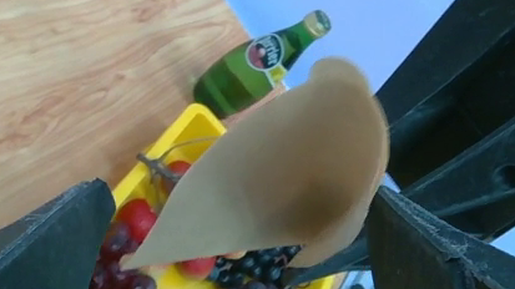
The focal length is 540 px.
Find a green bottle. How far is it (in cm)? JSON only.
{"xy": [238, 81], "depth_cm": 62.0}
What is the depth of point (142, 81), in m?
0.613
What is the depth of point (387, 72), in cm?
79.7
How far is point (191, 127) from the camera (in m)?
0.561
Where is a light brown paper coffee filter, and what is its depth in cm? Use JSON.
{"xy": [278, 187], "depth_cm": 15.6}
